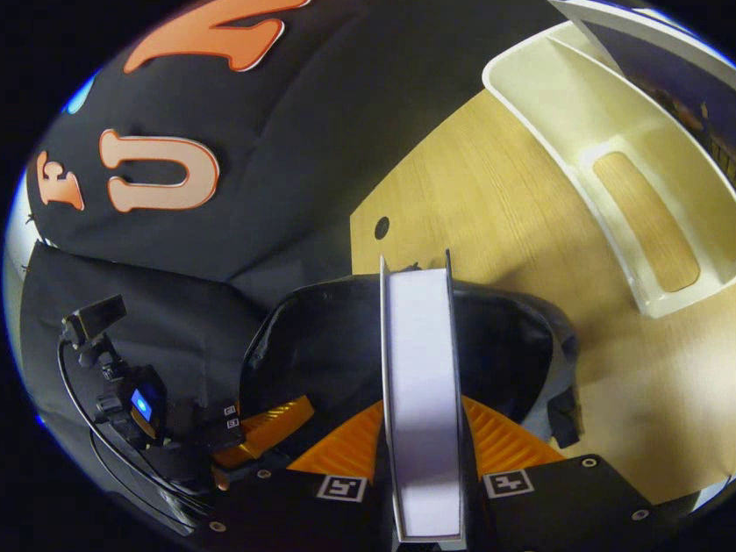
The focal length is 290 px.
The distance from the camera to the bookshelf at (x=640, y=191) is 20cm.
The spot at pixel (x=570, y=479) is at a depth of 4cm.
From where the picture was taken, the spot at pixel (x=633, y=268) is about 21cm away.
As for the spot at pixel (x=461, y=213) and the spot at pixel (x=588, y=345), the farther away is the spot at pixel (x=461, y=213).
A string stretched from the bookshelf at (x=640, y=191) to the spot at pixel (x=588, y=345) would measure 22cm.
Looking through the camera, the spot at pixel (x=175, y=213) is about 56cm away.
